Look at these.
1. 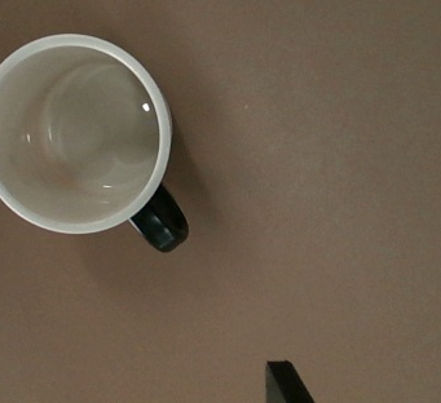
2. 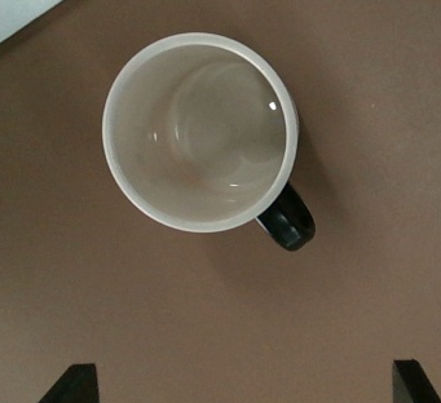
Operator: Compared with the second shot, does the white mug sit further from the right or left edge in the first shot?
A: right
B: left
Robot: A
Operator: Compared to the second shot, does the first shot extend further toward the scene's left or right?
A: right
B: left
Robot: A
